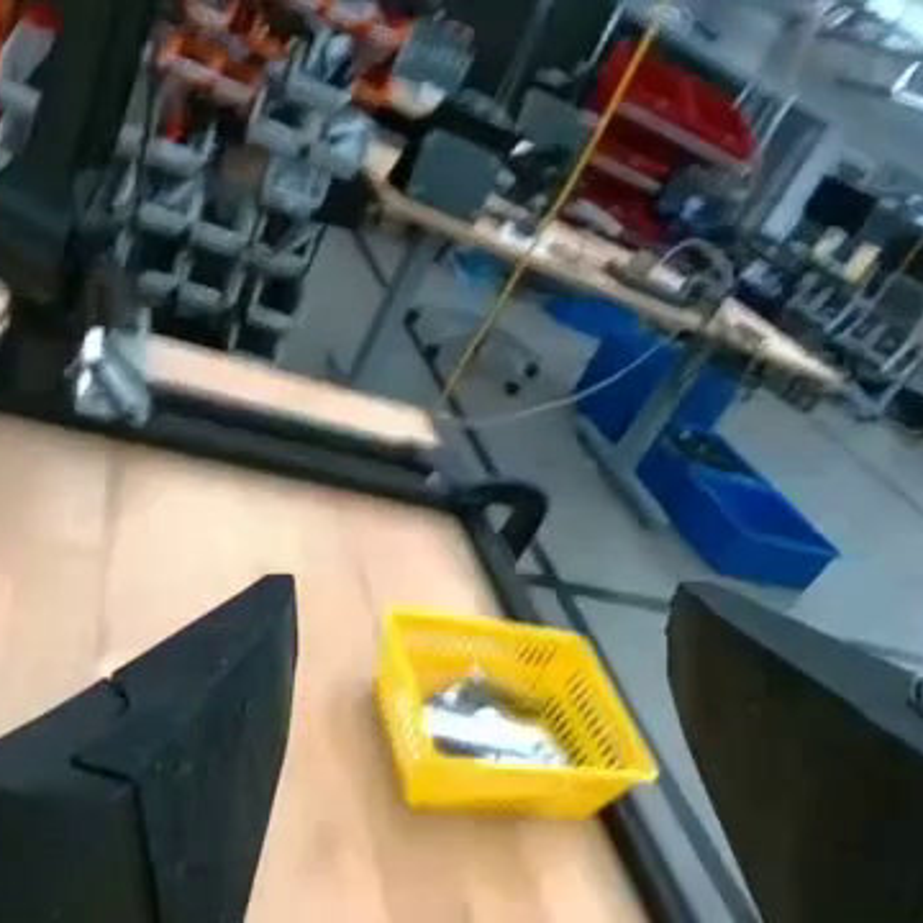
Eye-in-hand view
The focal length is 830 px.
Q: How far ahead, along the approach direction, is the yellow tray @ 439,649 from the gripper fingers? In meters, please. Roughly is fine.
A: Along where the gripper points, the separation between its tips and the yellow tray @ 439,649 is 0.35 m.
